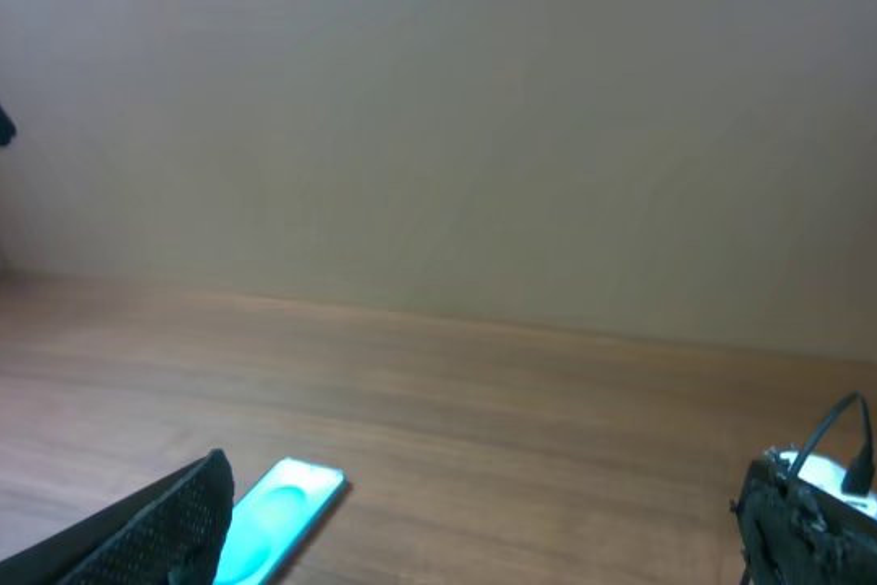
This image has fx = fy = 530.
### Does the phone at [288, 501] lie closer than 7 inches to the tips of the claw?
No.

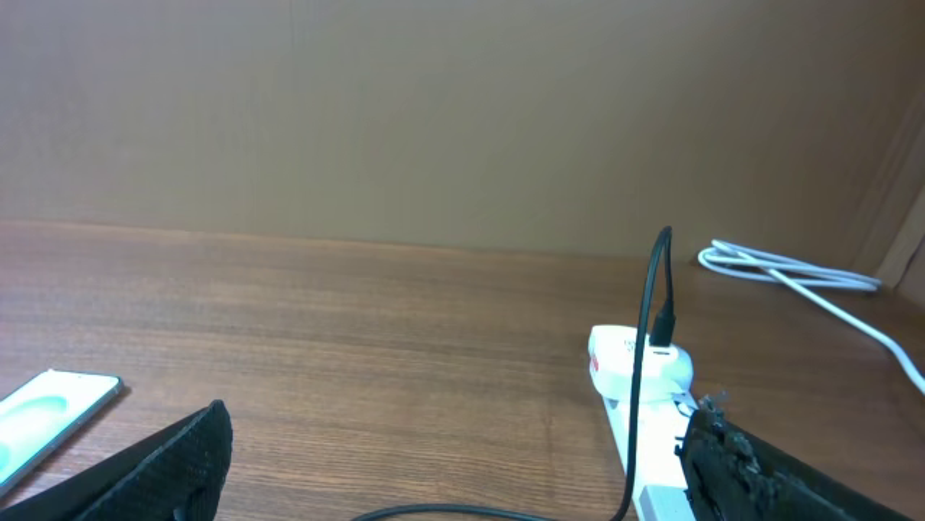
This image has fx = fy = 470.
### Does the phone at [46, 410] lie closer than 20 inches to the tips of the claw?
Yes.

